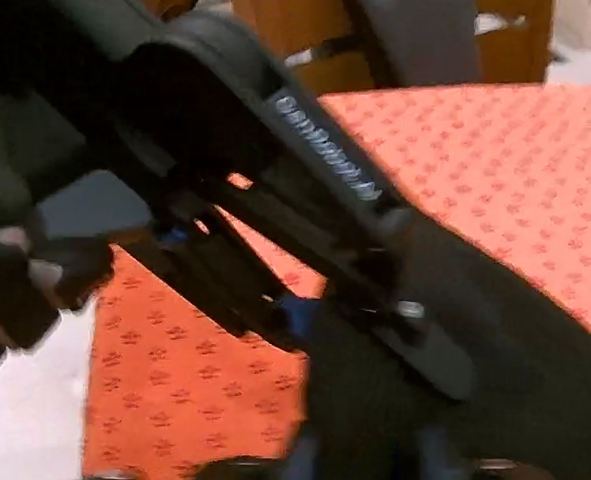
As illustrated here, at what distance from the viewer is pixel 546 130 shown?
0.51 metres

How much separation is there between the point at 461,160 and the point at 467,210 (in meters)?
0.07

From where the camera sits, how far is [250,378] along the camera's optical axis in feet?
1.06

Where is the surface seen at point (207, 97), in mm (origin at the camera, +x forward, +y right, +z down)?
(144, -22, -36)

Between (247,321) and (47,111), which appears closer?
(47,111)

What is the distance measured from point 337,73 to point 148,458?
0.47 metres

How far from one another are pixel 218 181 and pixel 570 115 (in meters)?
0.48

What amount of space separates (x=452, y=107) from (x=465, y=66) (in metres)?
0.10

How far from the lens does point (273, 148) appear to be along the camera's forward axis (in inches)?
5.77

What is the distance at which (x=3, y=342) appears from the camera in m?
0.15

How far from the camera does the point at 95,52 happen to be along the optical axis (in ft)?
0.48

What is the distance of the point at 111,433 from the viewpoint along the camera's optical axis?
304 mm

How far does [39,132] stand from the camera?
0.547ft

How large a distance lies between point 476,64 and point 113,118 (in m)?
0.54

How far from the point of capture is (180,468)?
0.29 metres

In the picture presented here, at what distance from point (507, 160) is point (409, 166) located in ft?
0.28

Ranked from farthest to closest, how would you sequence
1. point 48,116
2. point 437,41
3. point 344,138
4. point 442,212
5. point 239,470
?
point 437,41 → point 442,212 → point 48,116 → point 344,138 → point 239,470

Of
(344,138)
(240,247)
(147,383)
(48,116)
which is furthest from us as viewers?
(147,383)

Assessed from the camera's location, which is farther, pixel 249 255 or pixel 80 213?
pixel 249 255

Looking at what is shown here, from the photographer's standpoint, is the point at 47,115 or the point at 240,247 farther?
the point at 240,247

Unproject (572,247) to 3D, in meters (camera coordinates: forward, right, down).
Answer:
(0.391, 0.199, 0.003)

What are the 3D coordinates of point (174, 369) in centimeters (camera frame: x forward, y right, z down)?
(33.3, -7.2, 7.4)

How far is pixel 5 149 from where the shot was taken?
0.514ft
